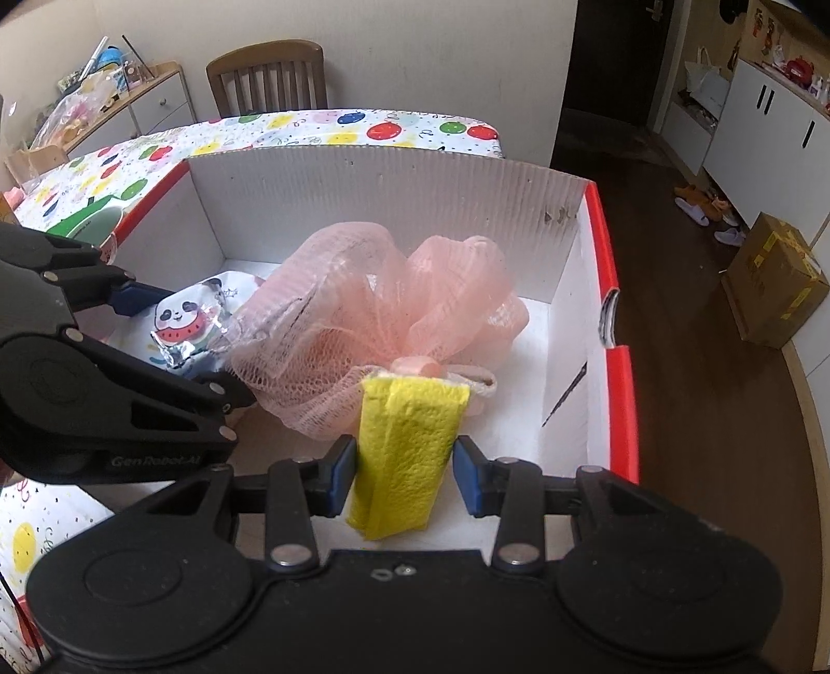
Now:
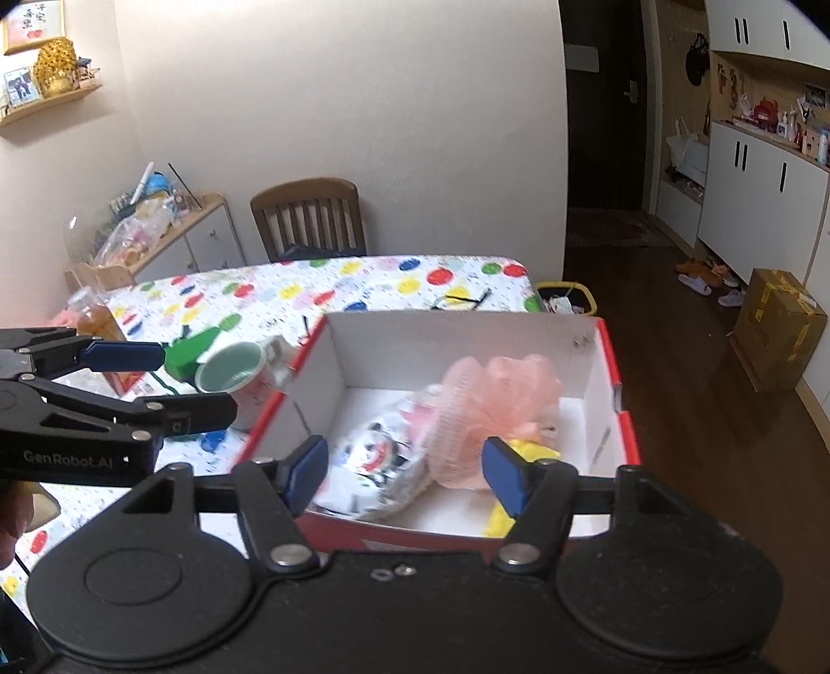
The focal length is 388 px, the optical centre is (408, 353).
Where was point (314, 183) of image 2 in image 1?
[277, 45]
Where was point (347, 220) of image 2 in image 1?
[310, 85]
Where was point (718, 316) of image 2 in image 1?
[713, 250]
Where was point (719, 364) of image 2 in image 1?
[707, 299]
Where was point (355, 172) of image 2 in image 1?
[325, 36]
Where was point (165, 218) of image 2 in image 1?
[108, 89]
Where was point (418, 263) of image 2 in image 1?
[362, 117]
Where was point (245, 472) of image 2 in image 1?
on the gripper
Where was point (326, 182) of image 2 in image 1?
[290, 44]
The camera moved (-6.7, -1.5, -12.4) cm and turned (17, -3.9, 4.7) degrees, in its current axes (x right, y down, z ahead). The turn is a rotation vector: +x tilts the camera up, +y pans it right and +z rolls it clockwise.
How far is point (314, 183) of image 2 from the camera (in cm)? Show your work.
Same point in image 1: (277, 45)
Lens distortion: too large to triangulate
Estimated depth ≈ 119.1 cm
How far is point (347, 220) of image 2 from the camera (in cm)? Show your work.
Same point in image 1: (310, 85)
Lens distortion: too large to triangulate
Estimated depth ≈ 126.1 cm
